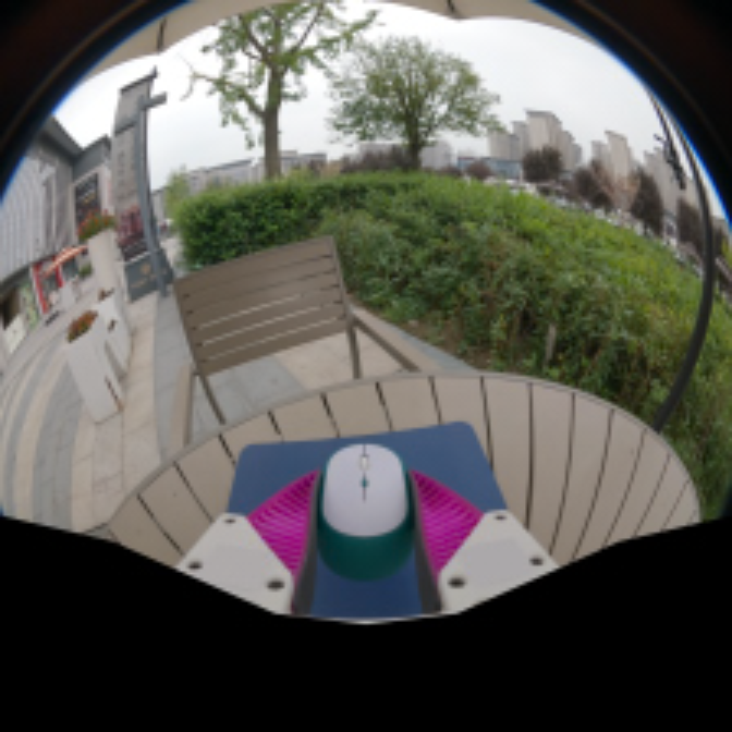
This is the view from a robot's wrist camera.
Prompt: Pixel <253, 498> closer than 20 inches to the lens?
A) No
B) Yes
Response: B)

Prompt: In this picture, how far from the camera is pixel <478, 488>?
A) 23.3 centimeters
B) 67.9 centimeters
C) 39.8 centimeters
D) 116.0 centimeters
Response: A)

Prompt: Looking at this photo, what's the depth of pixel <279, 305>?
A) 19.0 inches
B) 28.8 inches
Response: B)

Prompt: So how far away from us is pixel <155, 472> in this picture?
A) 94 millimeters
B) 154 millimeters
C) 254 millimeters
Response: C)

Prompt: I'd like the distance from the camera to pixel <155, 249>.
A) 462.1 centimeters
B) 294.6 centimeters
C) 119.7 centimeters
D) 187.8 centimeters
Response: B)

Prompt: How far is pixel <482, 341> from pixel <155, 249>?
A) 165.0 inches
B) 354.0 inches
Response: A)

